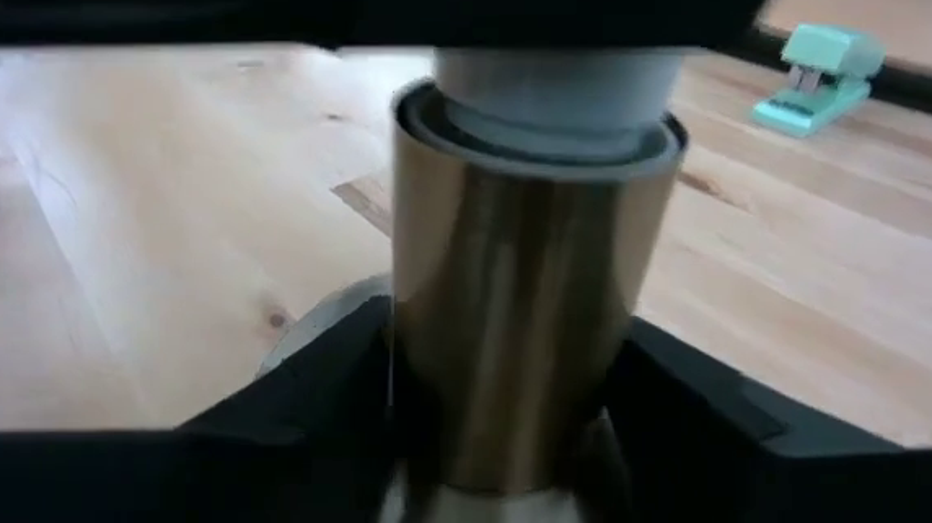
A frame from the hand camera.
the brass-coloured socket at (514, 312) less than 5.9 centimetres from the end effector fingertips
yes
